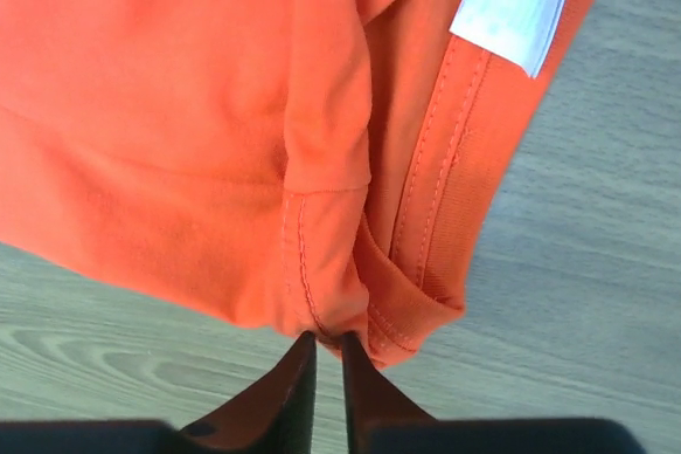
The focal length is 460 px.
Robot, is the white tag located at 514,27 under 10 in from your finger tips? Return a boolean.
true
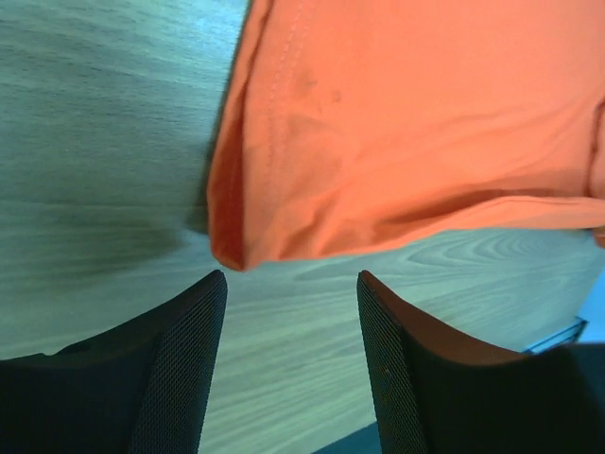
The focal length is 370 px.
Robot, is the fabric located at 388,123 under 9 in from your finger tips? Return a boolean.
true
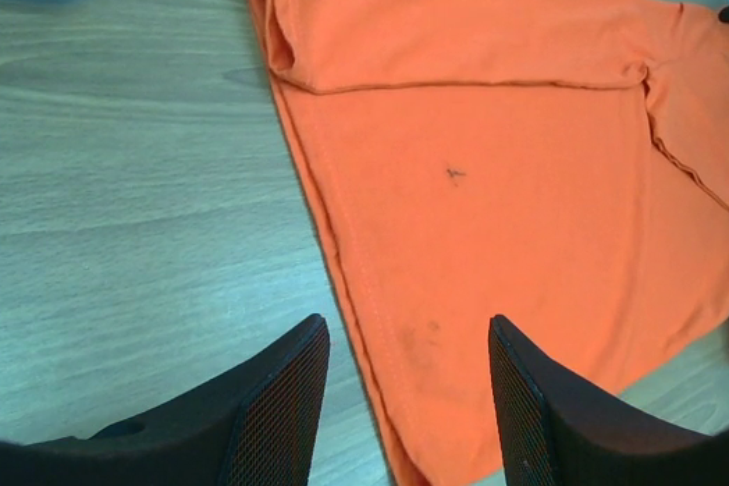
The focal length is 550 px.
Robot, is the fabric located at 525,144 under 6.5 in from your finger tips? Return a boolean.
false
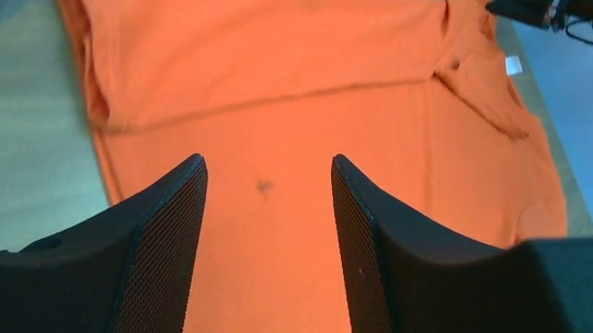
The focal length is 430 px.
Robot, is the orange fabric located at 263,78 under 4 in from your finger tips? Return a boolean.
false
